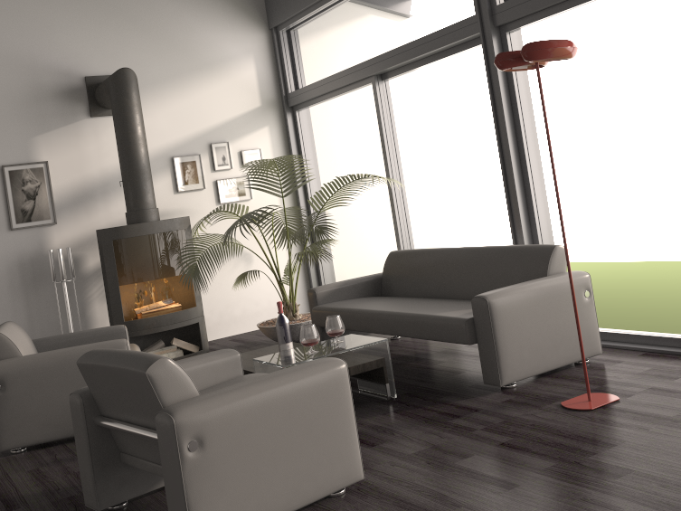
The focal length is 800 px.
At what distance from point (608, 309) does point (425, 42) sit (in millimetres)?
2556

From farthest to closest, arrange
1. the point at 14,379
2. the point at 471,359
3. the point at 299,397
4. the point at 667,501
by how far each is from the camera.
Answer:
1. the point at 471,359
2. the point at 14,379
3. the point at 299,397
4. the point at 667,501

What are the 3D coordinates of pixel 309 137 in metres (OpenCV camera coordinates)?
(-0.33, -1.25, 8.43)

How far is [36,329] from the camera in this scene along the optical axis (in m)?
7.09

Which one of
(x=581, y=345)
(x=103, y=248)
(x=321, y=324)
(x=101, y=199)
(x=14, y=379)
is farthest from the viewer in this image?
(x=101, y=199)

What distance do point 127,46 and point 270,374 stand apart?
531 centimetres

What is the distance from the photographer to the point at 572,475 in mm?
3194

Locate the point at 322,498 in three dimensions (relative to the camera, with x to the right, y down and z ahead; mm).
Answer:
(-75, 977, 3326)

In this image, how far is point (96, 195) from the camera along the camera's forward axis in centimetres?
737

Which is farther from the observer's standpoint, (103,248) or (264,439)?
(103,248)

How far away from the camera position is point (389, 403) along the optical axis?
182 inches

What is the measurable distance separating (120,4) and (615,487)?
6337 mm

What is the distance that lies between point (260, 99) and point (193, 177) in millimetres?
1129

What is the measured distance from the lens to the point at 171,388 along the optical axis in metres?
2.98

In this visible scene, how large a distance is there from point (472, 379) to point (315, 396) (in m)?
1.91

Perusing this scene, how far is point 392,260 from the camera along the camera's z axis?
637cm

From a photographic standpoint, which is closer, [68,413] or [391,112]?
[68,413]

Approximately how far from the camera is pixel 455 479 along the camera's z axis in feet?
10.9

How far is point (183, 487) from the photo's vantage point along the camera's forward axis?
2.84m

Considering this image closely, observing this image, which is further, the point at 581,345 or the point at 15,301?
the point at 15,301

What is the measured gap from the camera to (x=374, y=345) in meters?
4.79

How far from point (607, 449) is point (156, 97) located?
565 centimetres

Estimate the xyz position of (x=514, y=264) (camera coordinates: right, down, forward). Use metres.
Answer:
(1.10, 0.05, 5.15)
